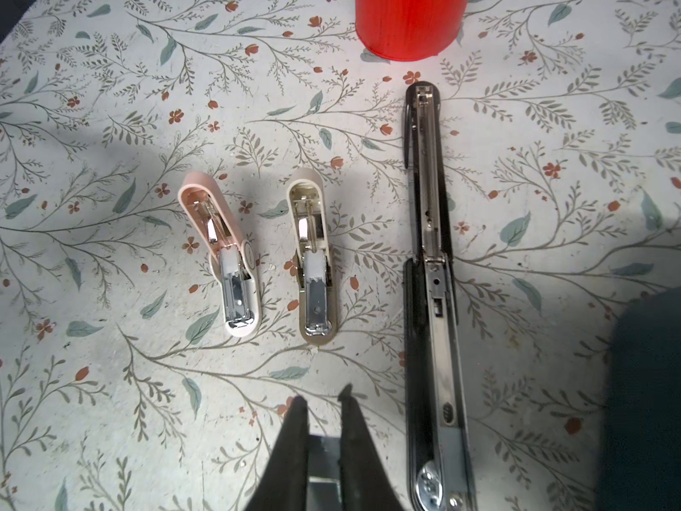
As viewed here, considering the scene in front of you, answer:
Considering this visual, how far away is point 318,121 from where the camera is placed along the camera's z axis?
0.265m

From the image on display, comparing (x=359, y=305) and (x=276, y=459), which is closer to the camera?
(x=276, y=459)

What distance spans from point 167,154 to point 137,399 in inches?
7.90

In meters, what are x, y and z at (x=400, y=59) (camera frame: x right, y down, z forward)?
(0.057, -0.178, 0.277)

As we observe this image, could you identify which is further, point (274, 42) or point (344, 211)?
point (274, 42)

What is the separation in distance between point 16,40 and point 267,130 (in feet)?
1.214

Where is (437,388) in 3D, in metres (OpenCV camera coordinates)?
(0.054, 0.070, 0.167)

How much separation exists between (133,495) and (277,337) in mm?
133

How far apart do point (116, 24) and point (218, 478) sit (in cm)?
46.3

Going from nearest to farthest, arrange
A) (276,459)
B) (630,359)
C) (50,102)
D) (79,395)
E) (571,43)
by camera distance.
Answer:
(276,459) < (630,359) < (79,395) < (571,43) < (50,102)

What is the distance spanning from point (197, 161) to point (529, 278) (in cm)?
29.2

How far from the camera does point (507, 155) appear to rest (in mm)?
244

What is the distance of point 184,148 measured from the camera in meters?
0.265

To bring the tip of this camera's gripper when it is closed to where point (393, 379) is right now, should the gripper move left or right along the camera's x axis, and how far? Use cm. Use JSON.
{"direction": "right", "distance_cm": 4.2}

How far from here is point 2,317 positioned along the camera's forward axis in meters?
0.227

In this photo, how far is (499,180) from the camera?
0.779 ft

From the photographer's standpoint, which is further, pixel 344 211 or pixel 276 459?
pixel 344 211

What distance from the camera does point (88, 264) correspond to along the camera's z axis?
0.236 metres

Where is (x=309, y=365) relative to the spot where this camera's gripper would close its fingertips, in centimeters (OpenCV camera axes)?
(-1.7, 2.4, 10.9)

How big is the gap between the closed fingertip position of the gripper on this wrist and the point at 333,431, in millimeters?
114

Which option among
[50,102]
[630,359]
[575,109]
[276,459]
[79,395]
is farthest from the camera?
[50,102]

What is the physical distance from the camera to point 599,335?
0.201 m

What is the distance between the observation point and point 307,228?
7.45 inches

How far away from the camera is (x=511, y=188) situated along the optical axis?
235 millimetres

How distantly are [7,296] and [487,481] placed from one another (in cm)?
39.1

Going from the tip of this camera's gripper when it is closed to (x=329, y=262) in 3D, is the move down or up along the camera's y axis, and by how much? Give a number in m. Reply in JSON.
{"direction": "up", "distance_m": 0.044}

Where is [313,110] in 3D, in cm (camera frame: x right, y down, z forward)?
(-2.8, -13.0, 27.0)
